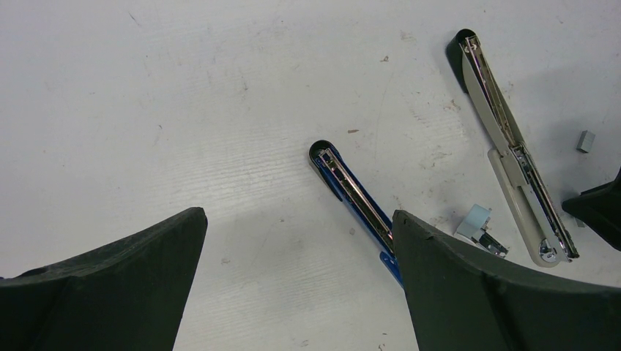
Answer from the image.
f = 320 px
| depth to the surface at (96, 283) | 7.3 centimetres |
| depth to the surface at (401, 91) | 36.1 centimetres |
| depth to the surface at (28, 42) | 31.4 centimetres |
| depth to the surface at (368, 321) | 34.2 centimetres |
| depth to the surface at (461, 178) | 36.5 centimetres |
| depth to the surface at (324, 112) | 34.8 centimetres |
| the surface at (358, 277) distance from viewpoint | 34.3 centimetres |
| the surface at (324, 112)–the surface at (358, 277) distance | 18.4 centimetres |
